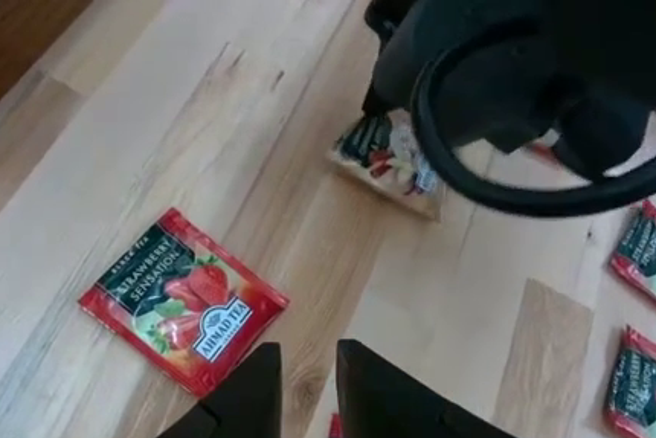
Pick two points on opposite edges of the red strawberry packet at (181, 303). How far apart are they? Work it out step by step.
True span ≈ 6.4 cm
Edges: (142, 353), (224, 251)
Apparent span = sqrt((224 - 142)^2 + (353 - 251)^2) = 131 px
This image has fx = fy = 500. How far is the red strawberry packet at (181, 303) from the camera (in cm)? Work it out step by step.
Depth = focal length * true span / apparent span = 500 * 6.4 / 131 = 24.4 cm
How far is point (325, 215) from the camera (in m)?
0.270
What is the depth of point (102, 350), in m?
0.222
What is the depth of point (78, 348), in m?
0.220
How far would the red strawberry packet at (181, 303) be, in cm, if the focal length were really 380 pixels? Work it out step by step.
Depth = focal length * true span / apparent span = 380 * 6.4 / 131 = 18.6 cm
